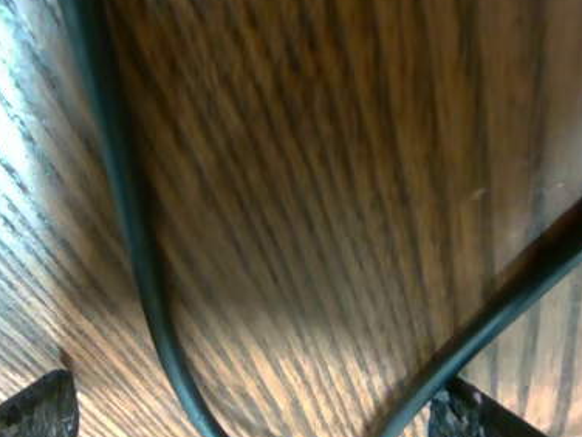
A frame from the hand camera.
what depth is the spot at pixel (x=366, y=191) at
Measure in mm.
64
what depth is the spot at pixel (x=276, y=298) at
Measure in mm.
78
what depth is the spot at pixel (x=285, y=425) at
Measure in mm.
108
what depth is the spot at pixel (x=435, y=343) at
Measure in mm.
87
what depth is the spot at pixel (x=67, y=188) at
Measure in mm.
63
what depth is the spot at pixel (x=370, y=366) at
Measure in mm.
92
